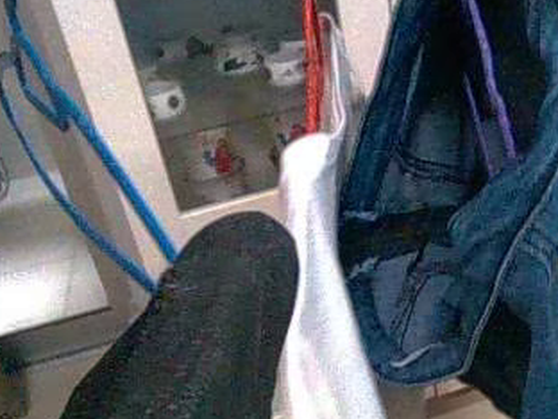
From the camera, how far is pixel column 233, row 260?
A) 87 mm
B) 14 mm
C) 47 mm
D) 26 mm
A) 87 mm
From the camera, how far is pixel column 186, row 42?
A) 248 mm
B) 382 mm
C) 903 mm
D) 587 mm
C) 903 mm
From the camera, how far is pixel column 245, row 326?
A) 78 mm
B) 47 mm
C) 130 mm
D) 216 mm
A) 78 mm
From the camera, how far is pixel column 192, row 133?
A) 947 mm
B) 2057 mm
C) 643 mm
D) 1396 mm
A) 947 mm
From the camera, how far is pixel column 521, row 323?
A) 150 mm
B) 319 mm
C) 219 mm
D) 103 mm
B) 319 mm
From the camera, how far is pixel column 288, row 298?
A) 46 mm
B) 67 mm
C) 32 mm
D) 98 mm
D) 98 mm
